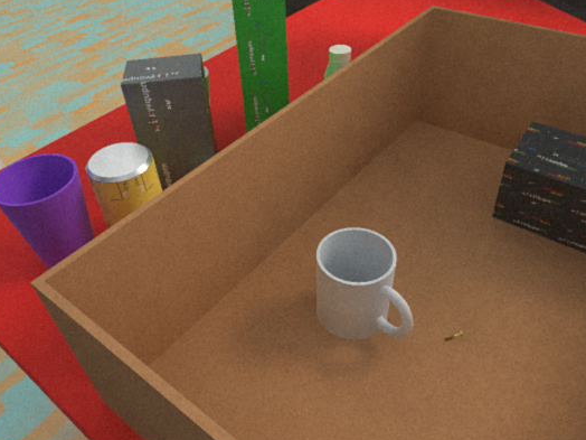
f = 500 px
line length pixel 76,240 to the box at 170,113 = 18.5 centimetres
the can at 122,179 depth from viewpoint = 52.3 centimetres
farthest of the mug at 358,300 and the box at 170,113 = The box
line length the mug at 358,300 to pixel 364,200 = 22.2 centimetres
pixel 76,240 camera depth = 55.1 centimetres
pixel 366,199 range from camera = 64.6 centimetres
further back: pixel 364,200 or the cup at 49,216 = Pixel 364,200
